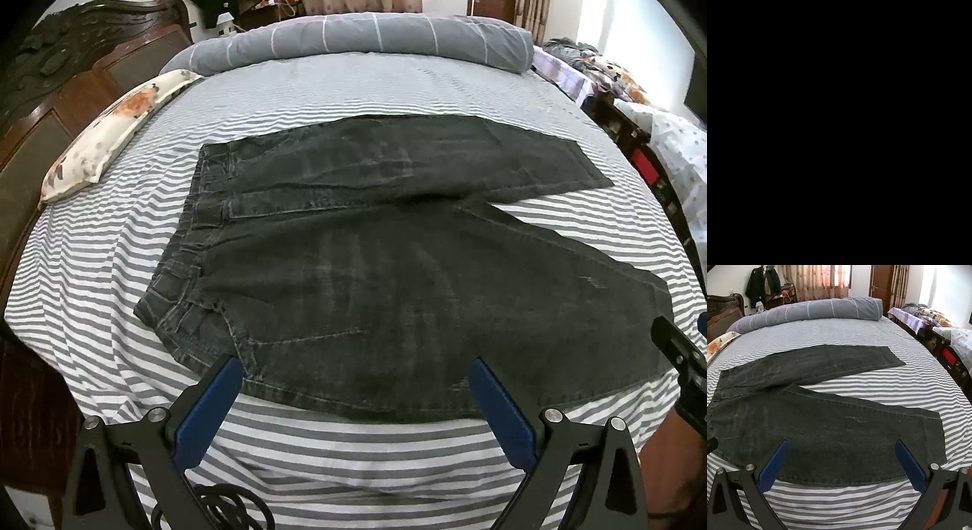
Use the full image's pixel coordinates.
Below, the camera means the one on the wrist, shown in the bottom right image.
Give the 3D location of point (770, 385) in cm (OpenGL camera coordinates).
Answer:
(-19.5, 3.7, -31.8)

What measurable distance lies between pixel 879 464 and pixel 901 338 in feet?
2.459

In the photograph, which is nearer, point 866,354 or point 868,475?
point 868,475

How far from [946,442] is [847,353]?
17.33 inches

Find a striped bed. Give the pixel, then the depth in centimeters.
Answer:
[914, 387], 34.9 centimeters

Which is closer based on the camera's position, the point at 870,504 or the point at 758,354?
the point at 870,504

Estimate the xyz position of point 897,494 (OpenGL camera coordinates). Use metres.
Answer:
(0.107, -0.179, -0.163)

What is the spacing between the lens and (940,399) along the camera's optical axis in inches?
12.57

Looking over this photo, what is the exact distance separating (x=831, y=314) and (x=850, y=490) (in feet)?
3.443

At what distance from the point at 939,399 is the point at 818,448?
39.1cm

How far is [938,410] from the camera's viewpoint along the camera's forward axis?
0.288 metres

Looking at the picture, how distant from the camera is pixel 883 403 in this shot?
302 mm

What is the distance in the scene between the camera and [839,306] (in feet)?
2.604

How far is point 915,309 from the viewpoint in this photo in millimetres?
1461

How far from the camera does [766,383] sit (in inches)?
12.76

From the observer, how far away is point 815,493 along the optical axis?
174 millimetres

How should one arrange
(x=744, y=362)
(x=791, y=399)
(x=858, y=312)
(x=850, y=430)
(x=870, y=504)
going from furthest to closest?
(x=858, y=312), (x=744, y=362), (x=791, y=399), (x=850, y=430), (x=870, y=504)

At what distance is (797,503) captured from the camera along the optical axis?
0.510ft
